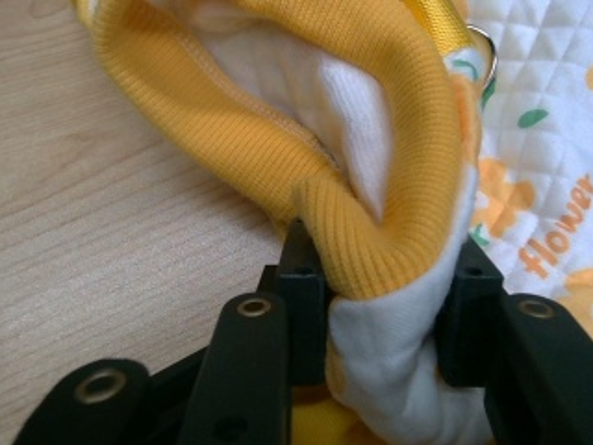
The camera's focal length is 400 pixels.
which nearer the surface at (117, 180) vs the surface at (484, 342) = The surface at (484, 342)
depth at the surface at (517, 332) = 2.4 inches
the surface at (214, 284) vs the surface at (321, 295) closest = The surface at (321, 295)
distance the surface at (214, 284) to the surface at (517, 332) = 3.0 inches
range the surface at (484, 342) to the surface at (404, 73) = 2.1 inches
